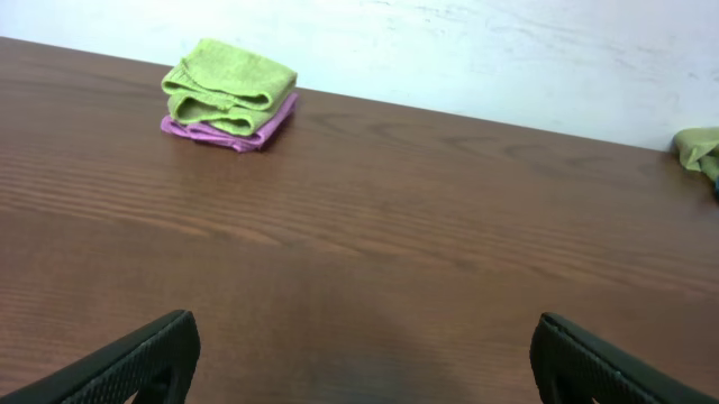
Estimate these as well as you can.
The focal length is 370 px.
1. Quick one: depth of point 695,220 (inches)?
I'd estimate 19.3 inches.
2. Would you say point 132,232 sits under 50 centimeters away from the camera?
Yes.
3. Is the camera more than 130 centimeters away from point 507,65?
No.
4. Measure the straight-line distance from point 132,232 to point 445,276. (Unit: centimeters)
27.2 centimeters or so.
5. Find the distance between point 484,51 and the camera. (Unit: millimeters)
The depth is 589 millimeters.
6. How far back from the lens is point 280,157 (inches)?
About 16.8 inches from the camera.
